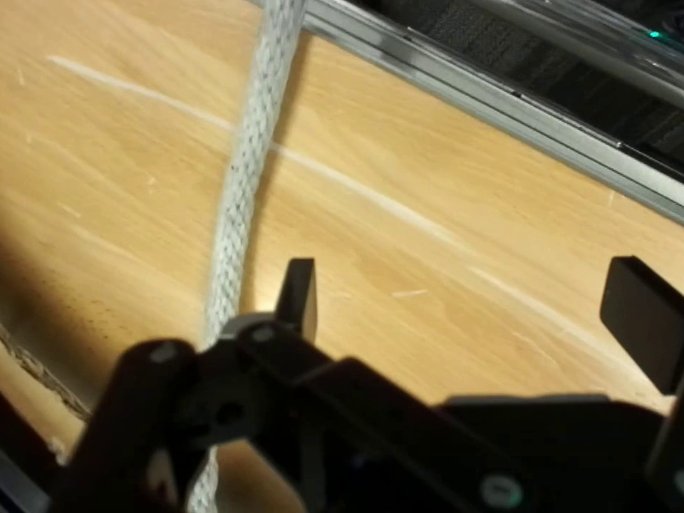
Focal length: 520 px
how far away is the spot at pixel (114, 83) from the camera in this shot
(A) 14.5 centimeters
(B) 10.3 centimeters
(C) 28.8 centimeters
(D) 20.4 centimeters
C
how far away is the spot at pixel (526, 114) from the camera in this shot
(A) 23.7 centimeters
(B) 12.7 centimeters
A
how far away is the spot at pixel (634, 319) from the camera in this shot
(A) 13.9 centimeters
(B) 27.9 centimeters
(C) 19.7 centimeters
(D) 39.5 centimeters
A
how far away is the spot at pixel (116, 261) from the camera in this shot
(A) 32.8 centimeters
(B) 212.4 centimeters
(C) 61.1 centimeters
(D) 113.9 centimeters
A
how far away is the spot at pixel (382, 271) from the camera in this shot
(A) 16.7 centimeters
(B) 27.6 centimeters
B
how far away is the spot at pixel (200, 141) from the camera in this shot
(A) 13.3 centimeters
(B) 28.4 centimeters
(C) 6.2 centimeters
B
